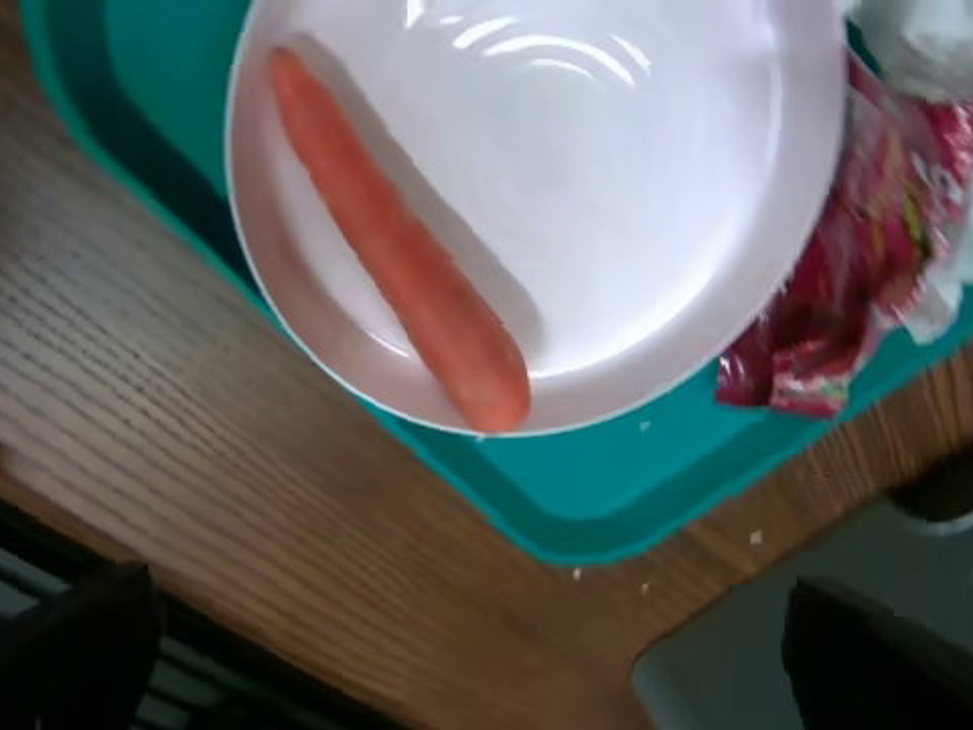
Tell me whether the jaws would still fall short of the round white plate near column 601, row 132 once pushed 20 cm along their axis. (Y/N) N
does the gripper's pointing line pass within 3 cm of the round white plate
(Y/N) N
Determine whether the carrot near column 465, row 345 is within 5 cm of the end-effector fingertips. (Y/N) N
